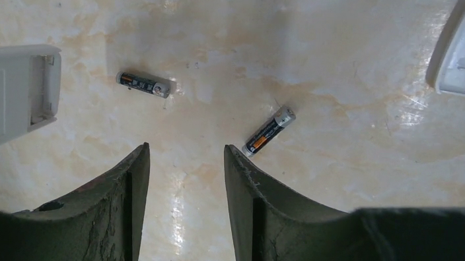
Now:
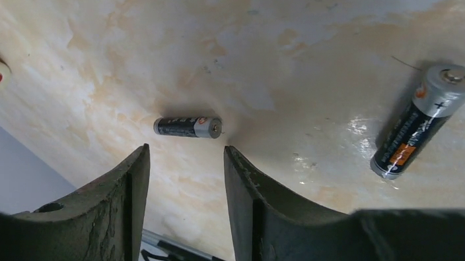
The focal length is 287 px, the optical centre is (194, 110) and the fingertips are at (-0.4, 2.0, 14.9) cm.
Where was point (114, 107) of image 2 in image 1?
[81, 57]
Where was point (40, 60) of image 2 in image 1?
out of view
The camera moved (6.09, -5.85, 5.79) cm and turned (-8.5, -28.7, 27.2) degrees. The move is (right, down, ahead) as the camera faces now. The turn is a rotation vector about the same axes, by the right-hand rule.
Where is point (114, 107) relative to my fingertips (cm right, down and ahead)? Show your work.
In image 1: (81, 57)
Lens distortion: small
Without the rotation = (81, 57) rotated by (8.5, 28.7, -27.2) degrees = (204, 41)
Disparity in x = 204 - 114 = 90 px
Pixels from centre = 204 - 194 = 10 px
Depth = (focal length * move right - pixels from centre * move ahead) / disparity = (287 * 6.09 - 10 * 5.79) / 90 = (1747.83 - 57.9) / 90 = 1689.93 / 90 = 18.8 cm
Right of the camera = (x - centre x) * depth / focal length = (114 - 194) * 18.8 / 287 = -5.2 cm
Down from the camera = (y - centre y) * depth / focal length = (107 - 110) * 18.8 / 287 = -0.2 cm
Offset = (right, down, depth) - fingertips = (-5.2, -0.2, 18.8) - (-0.4, 2.0, 14.9) = (-4.8, -2.2, 3.9) cm
If I closed now, would that point be between the fingertips? no
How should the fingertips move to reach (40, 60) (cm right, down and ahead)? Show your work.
In image 1: out of view, so can't triangulate
Depth ≈ 19.7 cm
Right of the camera = (x - centre x) * depth / focal length = (40 - 194) * 19.7 / 287 = -10.6 cm
Down from the camera = (y - centre y) * depth / focal length = (60 - 110) * 19.7 / 287 = -3.4 cm
Offset = (right, down, depth) - fingertips = (-10.6, -3.4, 19.7) - (-0.4, 2.0, 14.9) = (-10.2, -5.4, 4.8) cm
If I closed now, would that point be between the fingertips? no
